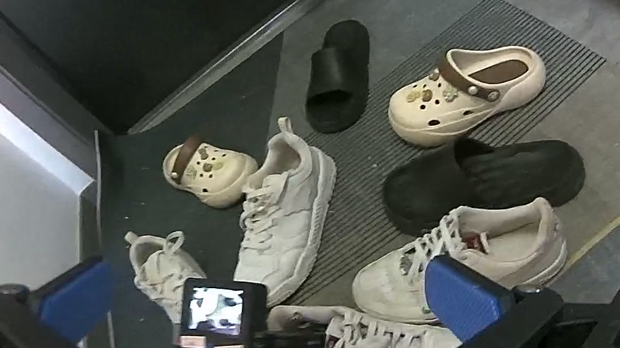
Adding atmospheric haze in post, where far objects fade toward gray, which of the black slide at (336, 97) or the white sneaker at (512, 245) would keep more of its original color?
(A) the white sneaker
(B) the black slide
A
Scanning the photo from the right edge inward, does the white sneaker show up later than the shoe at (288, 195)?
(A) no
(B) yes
A
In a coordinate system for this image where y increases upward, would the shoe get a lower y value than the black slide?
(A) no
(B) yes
B
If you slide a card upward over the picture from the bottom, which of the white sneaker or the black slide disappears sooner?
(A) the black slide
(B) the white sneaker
B
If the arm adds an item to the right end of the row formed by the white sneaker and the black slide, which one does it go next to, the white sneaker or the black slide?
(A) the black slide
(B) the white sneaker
B
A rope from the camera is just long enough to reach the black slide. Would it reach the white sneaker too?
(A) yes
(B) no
A
